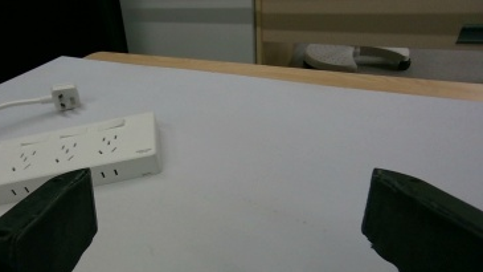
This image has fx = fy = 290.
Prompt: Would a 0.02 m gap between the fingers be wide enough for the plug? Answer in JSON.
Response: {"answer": false}

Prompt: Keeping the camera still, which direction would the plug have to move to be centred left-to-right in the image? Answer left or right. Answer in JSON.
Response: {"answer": "right"}

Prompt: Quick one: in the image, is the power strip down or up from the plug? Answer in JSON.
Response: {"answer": "down"}

